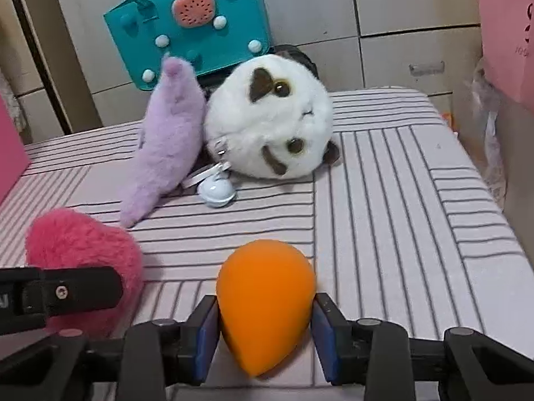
Relative to the orange egg-shaped sponge, is the purple plush seen at (173, 121) closer to or farther from the camera? Format: JSON
=> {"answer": "farther"}
Measured against the white round plush seen at (274, 134), does the purple plush seen at (173, 121) sit left or right in the frame? Format: JSON
=> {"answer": "left"}
To get the purple plush seen at (173, 121) over to the orange egg-shaped sponge, would it have to go right or left in the image? Format: JSON
=> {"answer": "right"}
Is the width of the white round plush seen at (274, 134) greater than 14 cm? Format: JSON
=> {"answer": false}
From what you can see, is the purple plush seen at (173, 121) narrow enough to fit between fingers opened to 2 cm? Format: JSON
=> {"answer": false}
